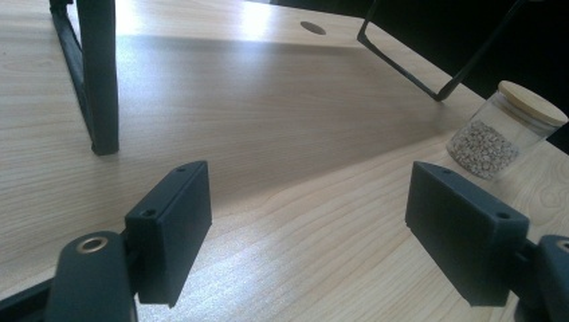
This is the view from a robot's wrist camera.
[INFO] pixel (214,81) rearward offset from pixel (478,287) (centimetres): 21.3
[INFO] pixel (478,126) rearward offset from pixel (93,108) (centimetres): 15.1
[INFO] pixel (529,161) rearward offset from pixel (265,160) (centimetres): 16.4
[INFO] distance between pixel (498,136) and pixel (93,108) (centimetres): 34.6
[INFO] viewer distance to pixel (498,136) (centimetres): 29.0
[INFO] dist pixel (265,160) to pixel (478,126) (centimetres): 23.7
